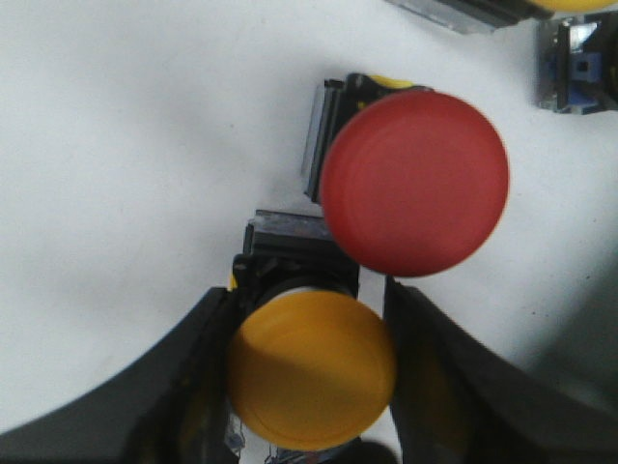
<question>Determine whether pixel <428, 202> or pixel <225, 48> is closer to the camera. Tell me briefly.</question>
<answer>Pixel <428, 202> is in front.</answer>
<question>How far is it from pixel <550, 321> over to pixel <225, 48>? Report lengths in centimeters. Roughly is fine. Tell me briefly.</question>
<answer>~16 centimeters</answer>
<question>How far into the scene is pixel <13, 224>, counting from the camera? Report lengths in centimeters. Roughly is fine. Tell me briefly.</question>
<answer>It's about 16 centimeters away.</answer>
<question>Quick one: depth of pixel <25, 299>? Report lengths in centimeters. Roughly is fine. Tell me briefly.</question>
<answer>About 17 centimeters.</answer>
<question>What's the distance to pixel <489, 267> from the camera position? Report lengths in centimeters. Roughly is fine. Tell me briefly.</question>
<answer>19 centimeters.</answer>
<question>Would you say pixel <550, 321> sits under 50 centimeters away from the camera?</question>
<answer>Yes.</answer>
